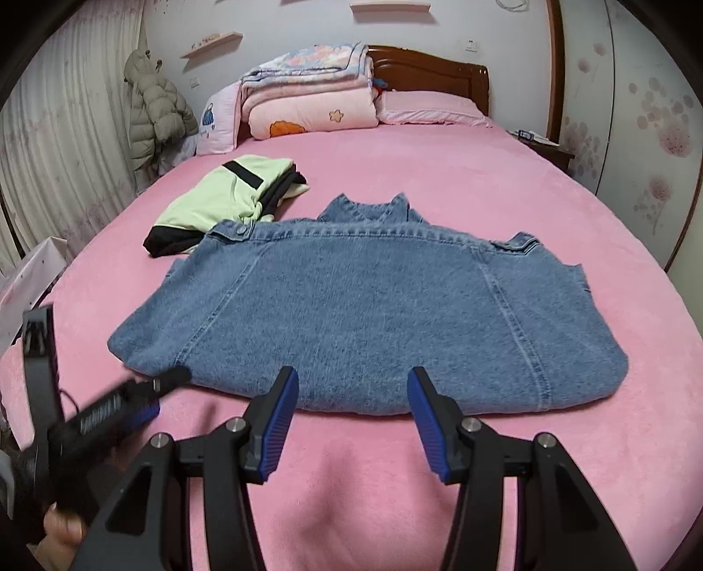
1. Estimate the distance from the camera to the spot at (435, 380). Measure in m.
0.191 m.
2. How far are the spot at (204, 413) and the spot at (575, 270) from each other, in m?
0.475 m.
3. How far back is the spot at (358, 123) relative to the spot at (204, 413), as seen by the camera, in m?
0.831 m.
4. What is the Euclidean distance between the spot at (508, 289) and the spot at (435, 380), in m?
0.166 m.
